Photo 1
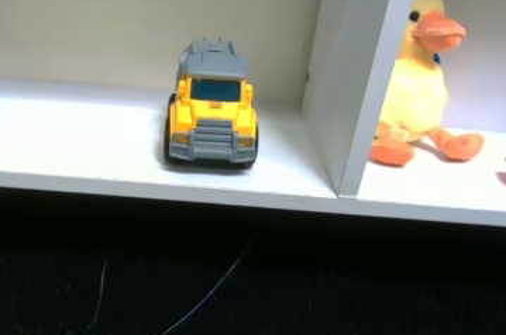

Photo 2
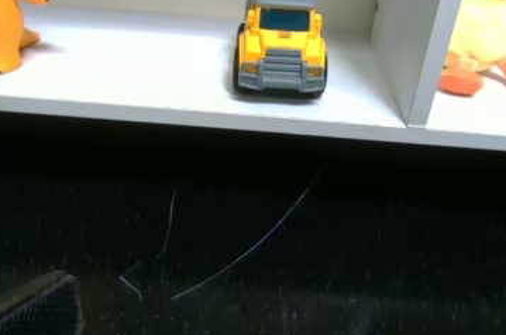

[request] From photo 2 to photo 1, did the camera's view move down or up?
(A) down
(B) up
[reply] B
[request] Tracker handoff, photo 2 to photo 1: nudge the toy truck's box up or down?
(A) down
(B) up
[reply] A
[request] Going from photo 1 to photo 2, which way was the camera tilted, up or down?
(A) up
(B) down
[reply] B
